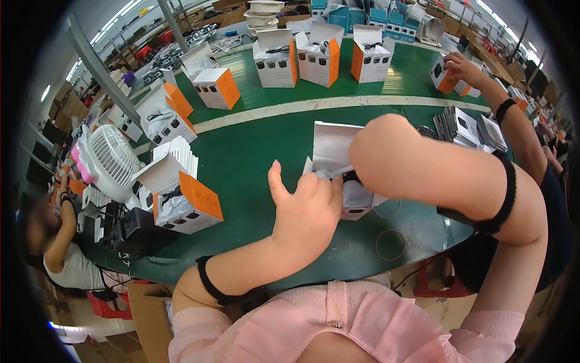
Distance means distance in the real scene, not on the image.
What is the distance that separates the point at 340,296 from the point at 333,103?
432 mm

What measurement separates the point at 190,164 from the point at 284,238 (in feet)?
1.018

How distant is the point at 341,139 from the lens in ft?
0.787

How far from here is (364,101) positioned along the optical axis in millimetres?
448

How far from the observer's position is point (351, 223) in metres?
0.374

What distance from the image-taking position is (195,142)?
0.442 meters

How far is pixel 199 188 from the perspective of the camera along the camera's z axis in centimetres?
29.7

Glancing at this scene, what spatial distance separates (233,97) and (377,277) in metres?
0.669

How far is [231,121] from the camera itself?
0.449 meters

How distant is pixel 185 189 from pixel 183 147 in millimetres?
168

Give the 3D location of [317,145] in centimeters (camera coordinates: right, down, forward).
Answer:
(2.5, -5.1, 24.7)

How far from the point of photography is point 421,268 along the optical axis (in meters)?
0.777

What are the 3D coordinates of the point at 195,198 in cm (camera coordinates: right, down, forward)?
(-16.5, 2.4, 26.4)

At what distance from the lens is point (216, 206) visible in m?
0.344

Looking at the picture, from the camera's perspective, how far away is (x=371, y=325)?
16.0 cm

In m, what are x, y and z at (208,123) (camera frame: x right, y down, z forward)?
(-0.252, -0.168, 0.457)

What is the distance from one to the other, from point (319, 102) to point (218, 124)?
27.6 centimetres
